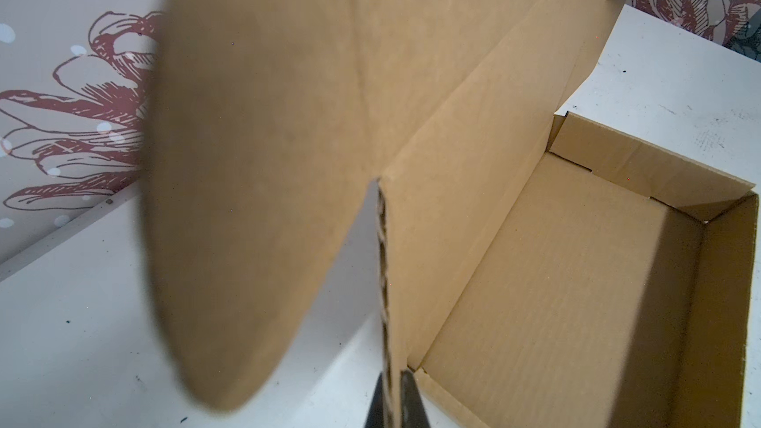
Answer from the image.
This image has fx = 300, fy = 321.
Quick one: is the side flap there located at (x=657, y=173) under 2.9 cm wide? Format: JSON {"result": false}
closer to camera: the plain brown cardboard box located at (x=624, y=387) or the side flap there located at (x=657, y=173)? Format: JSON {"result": "plain brown cardboard box"}
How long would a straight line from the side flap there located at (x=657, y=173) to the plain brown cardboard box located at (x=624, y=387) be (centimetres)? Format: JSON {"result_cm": 18.5}
